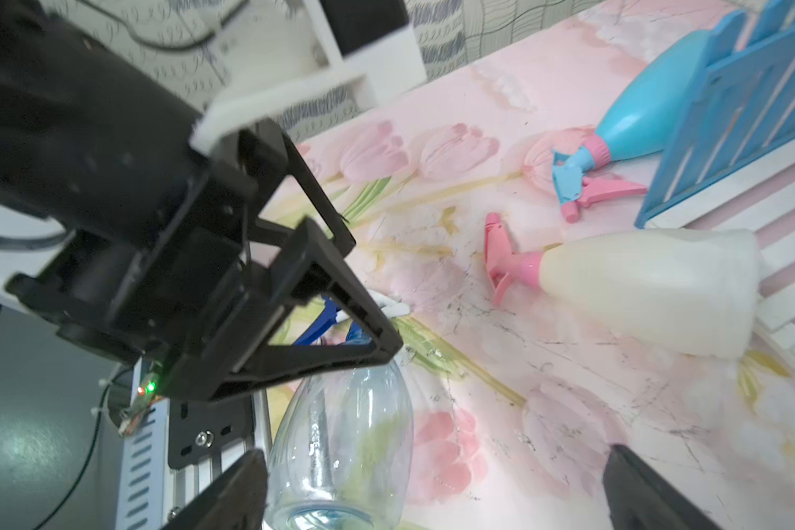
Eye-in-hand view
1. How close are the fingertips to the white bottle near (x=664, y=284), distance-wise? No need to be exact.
Distance is 20 centimetres.
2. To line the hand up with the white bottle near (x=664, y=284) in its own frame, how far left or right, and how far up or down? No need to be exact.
Move the gripper 15 centimetres right and 2 centimetres down.
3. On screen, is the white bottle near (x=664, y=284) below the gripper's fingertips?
No.
